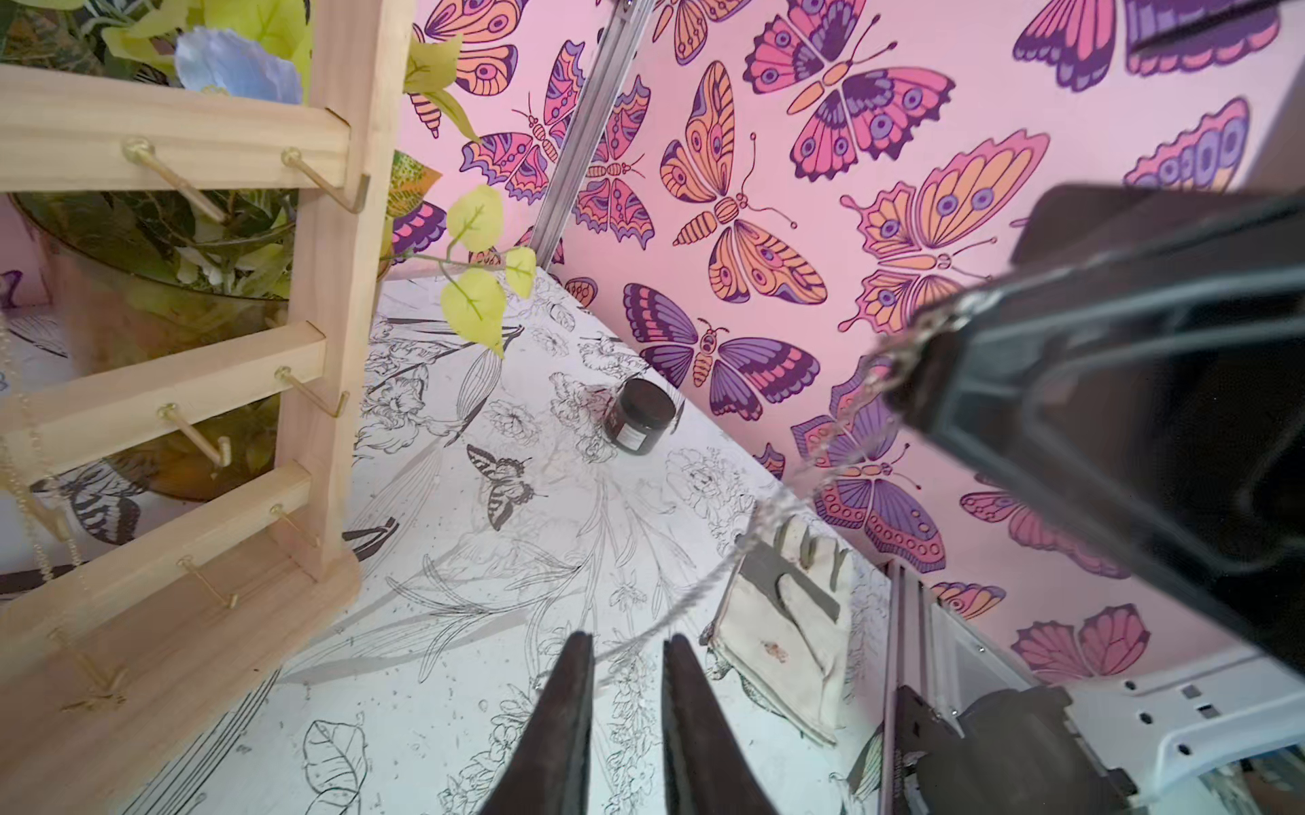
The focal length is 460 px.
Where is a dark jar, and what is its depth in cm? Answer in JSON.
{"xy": [641, 411], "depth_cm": 53.1}
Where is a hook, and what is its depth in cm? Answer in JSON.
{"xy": [138, 148], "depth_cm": 11.7}
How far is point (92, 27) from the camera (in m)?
0.175
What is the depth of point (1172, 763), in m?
0.288
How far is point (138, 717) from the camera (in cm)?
21.7
